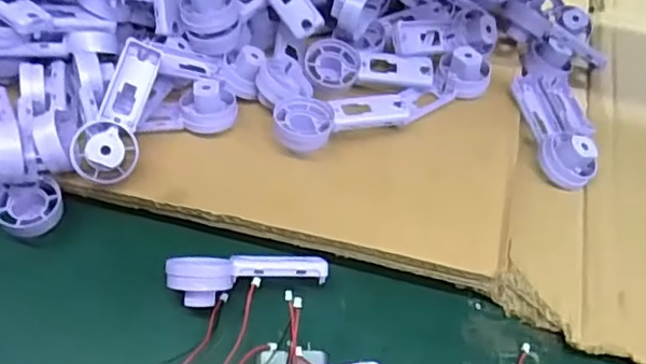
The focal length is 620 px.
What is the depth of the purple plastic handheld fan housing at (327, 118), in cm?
42.2
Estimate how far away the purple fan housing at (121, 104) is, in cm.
39.6
